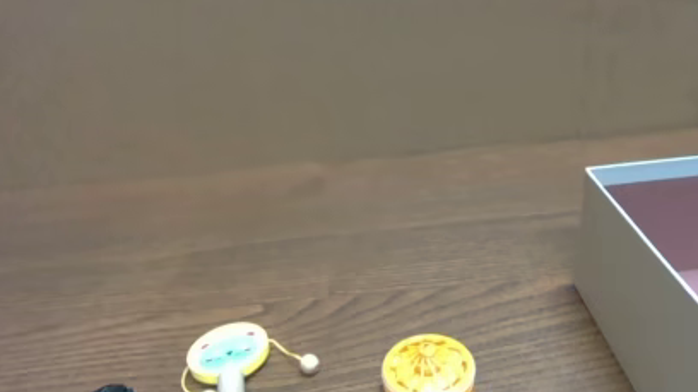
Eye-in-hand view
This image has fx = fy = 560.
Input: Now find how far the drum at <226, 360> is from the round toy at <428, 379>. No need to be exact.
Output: 127 millimeters
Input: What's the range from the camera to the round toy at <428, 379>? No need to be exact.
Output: 292 millimeters
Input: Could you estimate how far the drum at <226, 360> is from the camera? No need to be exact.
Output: 343 millimeters
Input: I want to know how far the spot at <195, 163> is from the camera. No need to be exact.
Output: 636 millimeters
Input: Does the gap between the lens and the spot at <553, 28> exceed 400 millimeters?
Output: Yes
